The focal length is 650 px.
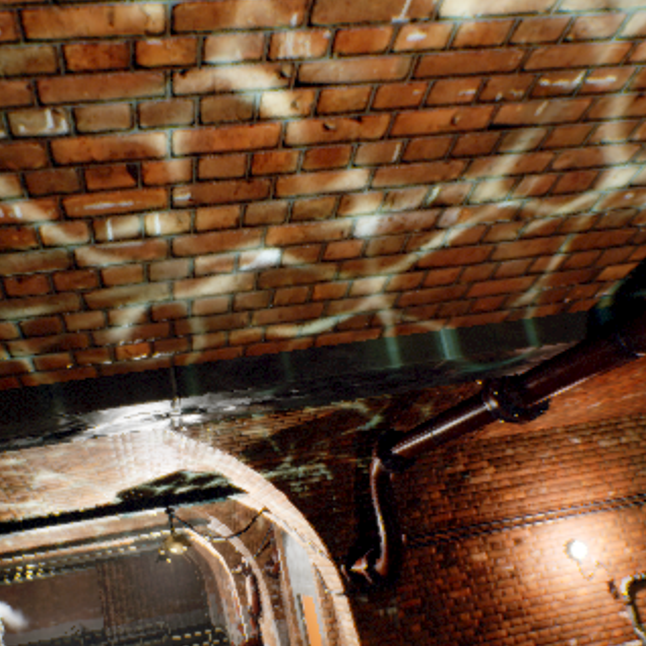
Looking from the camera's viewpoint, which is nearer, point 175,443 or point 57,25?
point 57,25

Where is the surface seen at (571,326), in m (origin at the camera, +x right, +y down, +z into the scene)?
(1.15, 0.05, 3.31)

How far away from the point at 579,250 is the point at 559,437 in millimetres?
6388

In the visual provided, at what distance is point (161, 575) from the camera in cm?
2918

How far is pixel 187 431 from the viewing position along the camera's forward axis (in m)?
5.54

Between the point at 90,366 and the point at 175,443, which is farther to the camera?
the point at 175,443

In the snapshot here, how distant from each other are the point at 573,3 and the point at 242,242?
1.07 m

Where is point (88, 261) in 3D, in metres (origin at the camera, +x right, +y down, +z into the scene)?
(-0.76, -0.19, 2.07)

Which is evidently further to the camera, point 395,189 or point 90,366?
point 90,366

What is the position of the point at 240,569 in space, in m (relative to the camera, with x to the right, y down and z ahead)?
(-2.00, 5.96, 14.77)

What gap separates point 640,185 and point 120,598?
1220 inches

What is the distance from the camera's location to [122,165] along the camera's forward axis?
70.8 inches

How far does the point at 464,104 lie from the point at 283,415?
4.12m

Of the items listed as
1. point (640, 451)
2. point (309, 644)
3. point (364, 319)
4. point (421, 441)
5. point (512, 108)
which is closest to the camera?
point (512, 108)

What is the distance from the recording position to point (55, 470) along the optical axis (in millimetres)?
5864

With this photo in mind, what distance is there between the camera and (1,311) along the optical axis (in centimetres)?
214

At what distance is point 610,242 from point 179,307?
5.78 ft

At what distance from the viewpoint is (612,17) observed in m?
1.89

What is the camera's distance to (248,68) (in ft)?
5.47

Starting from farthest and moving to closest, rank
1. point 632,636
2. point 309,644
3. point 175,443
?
point 309,644
point 632,636
point 175,443

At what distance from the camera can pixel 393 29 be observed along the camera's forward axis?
170 centimetres

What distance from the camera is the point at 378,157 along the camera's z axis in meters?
2.08

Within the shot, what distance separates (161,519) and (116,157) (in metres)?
10.8
